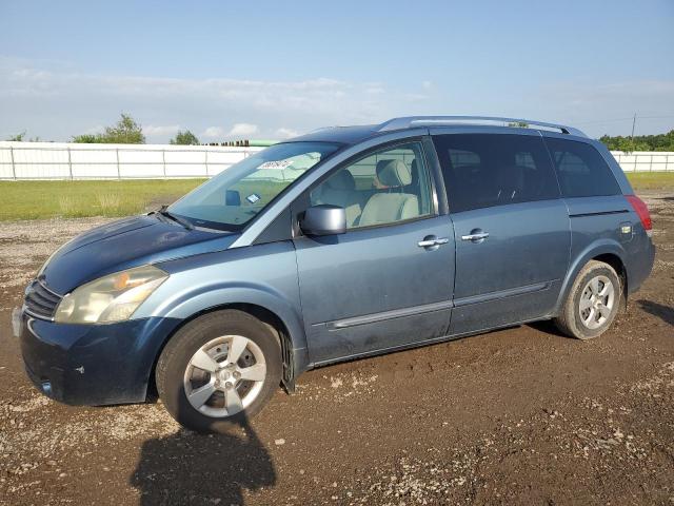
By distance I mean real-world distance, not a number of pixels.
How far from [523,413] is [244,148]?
40943 mm

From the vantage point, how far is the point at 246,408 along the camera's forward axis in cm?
336

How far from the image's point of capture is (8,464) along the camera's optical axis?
286 centimetres

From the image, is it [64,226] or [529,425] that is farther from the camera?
[64,226]

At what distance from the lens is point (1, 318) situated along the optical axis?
5254 mm

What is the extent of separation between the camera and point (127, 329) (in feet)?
9.70

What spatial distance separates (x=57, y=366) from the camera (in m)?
2.97

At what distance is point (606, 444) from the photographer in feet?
10.2

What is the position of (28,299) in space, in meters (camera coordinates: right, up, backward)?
(-1.90, -0.29, -3.31)

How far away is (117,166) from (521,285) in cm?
3764

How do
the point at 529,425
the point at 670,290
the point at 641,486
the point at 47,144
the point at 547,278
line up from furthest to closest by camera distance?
the point at 47,144
the point at 670,290
the point at 547,278
the point at 529,425
the point at 641,486

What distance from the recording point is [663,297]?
6.23 metres

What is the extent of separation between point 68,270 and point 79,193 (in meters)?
21.7

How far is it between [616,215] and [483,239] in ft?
5.49

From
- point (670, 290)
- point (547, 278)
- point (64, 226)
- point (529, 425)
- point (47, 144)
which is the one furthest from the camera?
point (47, 144)

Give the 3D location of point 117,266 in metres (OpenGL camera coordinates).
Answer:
(-1.27, -0.08, -3.11)

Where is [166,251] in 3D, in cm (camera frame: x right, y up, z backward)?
(-101, 1, -318)

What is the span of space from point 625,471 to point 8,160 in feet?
127

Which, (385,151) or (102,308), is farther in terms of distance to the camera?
(385,151)

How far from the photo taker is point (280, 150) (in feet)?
14.4

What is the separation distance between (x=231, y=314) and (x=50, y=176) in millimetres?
37496

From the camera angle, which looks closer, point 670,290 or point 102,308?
point 102,308

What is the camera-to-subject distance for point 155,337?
3.01 m
